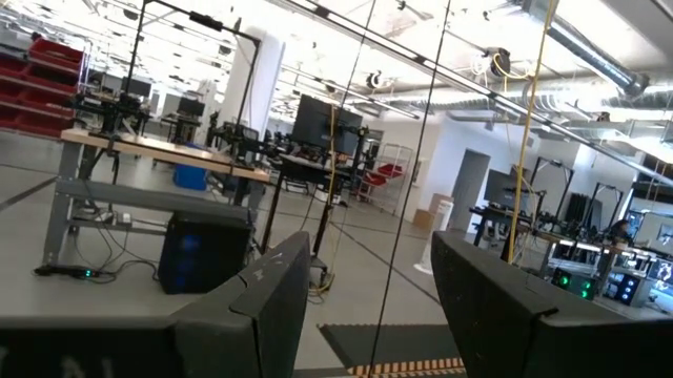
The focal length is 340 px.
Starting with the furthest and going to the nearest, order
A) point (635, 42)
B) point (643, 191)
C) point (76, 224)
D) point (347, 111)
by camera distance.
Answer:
point (643, 191) → point (635, 42) → point (347, 111) → point (76, 224)

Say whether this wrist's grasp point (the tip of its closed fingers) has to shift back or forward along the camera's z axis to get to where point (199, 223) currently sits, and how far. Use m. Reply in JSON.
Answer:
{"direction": "forward", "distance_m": 2.040}

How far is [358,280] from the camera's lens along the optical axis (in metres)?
3.20

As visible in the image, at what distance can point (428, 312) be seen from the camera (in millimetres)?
2919

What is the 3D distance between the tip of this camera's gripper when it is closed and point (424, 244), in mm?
5416

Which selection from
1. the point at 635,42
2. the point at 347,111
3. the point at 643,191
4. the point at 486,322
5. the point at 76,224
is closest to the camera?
the point at 486,322

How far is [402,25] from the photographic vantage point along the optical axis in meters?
4.67

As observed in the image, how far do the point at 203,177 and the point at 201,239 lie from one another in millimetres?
2618

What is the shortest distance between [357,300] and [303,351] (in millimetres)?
919

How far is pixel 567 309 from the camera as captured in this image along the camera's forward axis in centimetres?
6.0

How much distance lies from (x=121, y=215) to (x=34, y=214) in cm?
76.6

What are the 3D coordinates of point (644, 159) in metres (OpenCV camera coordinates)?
(4.571, -0.498, 5.050)

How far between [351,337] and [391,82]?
4761mm

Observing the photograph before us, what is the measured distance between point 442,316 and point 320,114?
6.492ft

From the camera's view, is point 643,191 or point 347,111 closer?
point 347,111

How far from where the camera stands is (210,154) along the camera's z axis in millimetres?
2399

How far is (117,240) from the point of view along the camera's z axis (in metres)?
2.57

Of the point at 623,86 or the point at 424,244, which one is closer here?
the point at 623,86

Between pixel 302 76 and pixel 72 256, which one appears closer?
pixel 72 256

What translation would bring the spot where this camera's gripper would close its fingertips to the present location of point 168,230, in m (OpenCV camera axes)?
(-1.074, 0.220, 2.006)

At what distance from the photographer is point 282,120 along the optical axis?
5094 mm

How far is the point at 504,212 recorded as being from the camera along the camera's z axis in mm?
4247

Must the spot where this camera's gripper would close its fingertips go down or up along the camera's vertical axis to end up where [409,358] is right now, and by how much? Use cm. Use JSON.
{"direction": "down", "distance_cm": 101.1}

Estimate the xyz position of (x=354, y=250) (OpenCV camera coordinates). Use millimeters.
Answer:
(189, 705, 4132)

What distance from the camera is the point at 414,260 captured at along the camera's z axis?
4347 millimetres

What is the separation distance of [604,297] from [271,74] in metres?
5.36

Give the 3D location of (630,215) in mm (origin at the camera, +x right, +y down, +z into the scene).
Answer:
(4383, 355, 5068)
